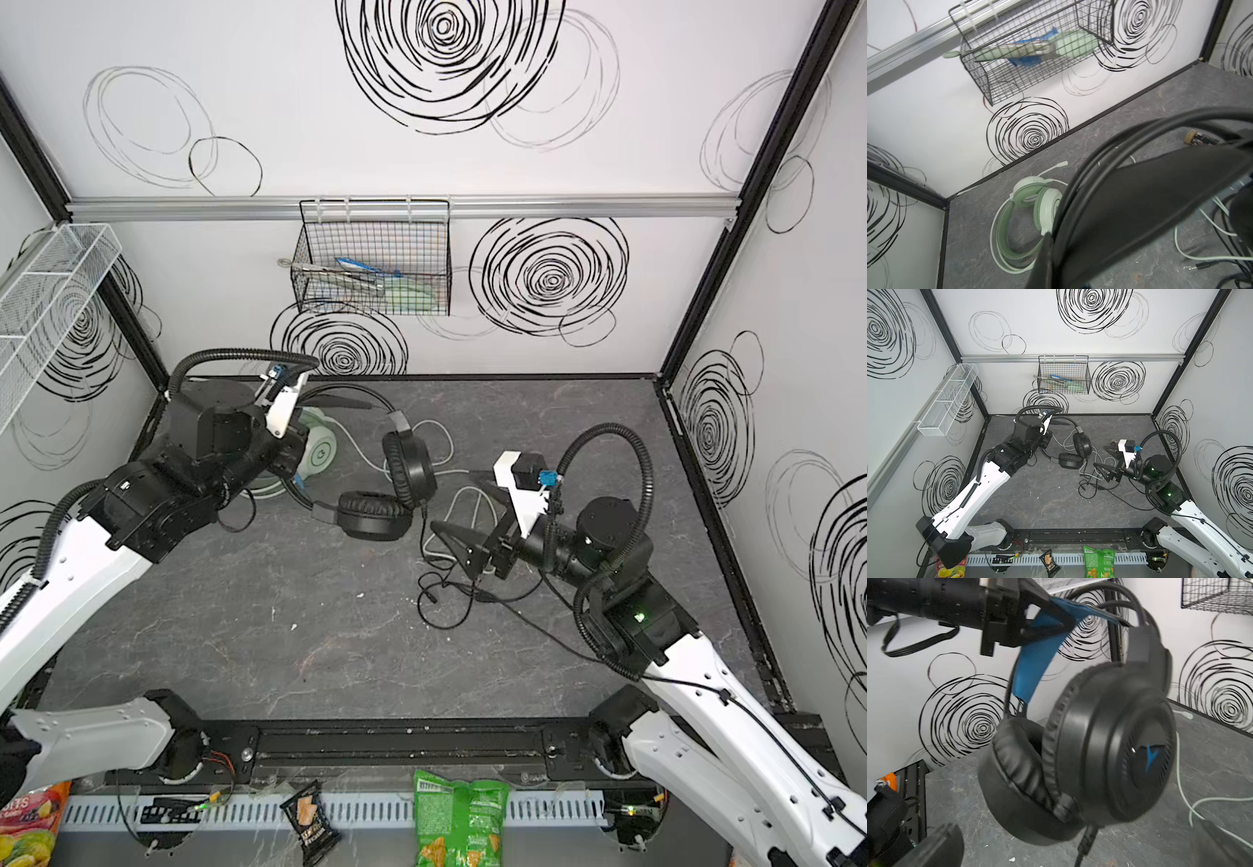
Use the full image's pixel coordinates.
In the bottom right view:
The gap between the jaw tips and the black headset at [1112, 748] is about 2 inches.
